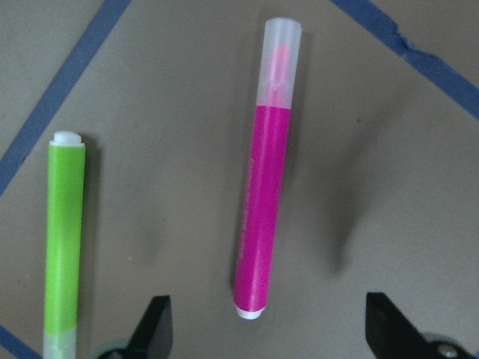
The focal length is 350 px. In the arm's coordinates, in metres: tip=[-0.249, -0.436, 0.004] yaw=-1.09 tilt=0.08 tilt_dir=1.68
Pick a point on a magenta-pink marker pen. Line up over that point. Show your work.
Magenta-pink marker pen: pixel (281, 40)
Where the gripper would land: (266, 304)
Gap right in the picture: about 0.008 m
Gap up in the picture: about 0.115 m
Picture right, in the arm's axes = (cos(yaw), sin(yaw)) = (cos(-1.09), sin(-1.09)) = (0.462, -0.887)
Picture up, in the arm's axes = (-sin(yaw), cos(yaw)) = (0.887, 0.462)
Move = gap right * picture right + gap up * picture up = 0.008 * (0.462, -0.887) + 0.115 * (0.887, 0.462) = (0.106, 0.046) m
Goal = tip + move = (-0.249, -0.436) + (0.106, 0.046) = (-0.143, -0.390) m
Length of the move = sqrt(0.106^2 + 0.046^2) = 0.116 m
Lined up already (within 0.02 m)? 0.116 >= 0.02, so no
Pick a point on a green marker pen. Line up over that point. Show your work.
Green marker pen: pixel (65, 149)
Where the gripper would land: (266, 304)
Gap right in the picture: about -0.088 m
Gap up in the picture: about 0.073 m
Picture right, in the arm's axes = (cos(yaw), sin(yaw)) = (cos(-1.09), sin(-1.09)) = (0.462, -0.887)
Picture up, in the arm's axes = (-sin(yaw), cos(yaw)) = (0.887, 0.462)
Move = gap right * picture right + gap up * picture up = -0.088 * (0.462, -0.887) + 0.073 * (0.887, 0.462) = (0.024, 0.112) m
Goal = tip + move = (-0.249, -0.436) + (0.024, 0.112) = (-0.225, -0.324) m
Length of the move = sqrt(0.024^2 + 0.112^2) = 0.115 m
Lined up already (within 0.02 m)? 0.115 >= 0.02, so no
